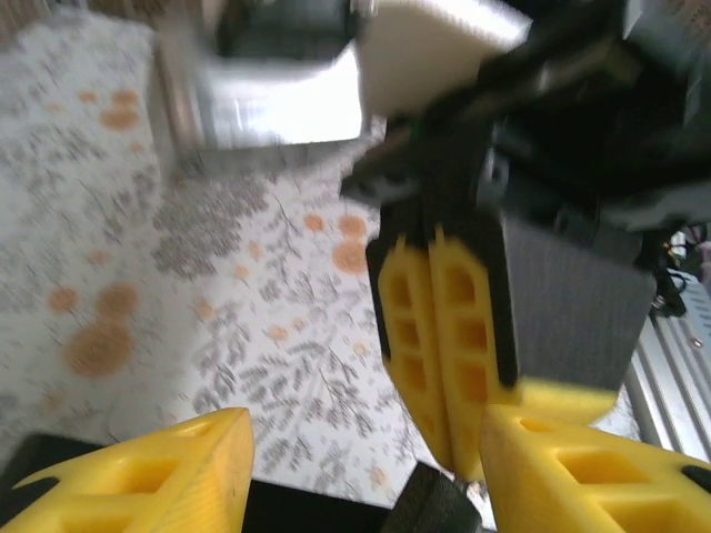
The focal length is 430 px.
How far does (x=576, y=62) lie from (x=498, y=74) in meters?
0.018

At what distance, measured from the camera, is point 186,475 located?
0.210ft

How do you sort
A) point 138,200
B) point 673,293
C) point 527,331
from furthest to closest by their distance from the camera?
point 673,293, point 138,200, point 527,331

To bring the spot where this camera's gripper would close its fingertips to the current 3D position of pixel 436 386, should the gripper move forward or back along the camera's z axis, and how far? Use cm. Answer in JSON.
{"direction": "forward", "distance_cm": 1.9}

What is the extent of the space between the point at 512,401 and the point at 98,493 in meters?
0.075

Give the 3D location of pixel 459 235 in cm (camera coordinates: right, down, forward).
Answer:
(2.3, -0.7, 9.8)

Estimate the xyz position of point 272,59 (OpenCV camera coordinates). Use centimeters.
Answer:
(-1.5, -3.5, 7.3)

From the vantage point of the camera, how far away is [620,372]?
104 millimetres

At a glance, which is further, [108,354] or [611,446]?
[108,354]

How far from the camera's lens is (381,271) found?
127 millimetres

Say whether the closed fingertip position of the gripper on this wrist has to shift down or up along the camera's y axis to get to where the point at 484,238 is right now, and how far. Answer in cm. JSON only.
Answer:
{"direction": "up", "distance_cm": 4.1}

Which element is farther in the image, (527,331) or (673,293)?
(673,293)

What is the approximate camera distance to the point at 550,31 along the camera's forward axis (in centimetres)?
8.4

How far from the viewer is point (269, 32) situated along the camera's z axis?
7.0cm

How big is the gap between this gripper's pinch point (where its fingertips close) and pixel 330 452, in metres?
0.229

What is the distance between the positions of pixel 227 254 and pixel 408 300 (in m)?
0.296

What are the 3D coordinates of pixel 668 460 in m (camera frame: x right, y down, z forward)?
(0.047, 0.030, 0.065)

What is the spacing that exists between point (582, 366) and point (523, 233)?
0.114 feet

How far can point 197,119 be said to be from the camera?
7.2 cm

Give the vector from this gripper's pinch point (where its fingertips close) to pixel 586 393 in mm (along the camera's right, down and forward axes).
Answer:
(50, -6, 4)

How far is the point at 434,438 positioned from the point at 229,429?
0.059 m

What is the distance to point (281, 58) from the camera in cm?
7.4

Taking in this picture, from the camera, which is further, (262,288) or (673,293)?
(673,293)

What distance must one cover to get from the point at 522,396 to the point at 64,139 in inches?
20.04

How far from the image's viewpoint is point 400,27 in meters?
0.091

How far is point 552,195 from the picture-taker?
0.107 metres

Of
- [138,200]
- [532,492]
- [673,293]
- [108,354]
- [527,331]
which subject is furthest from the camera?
[673,293]
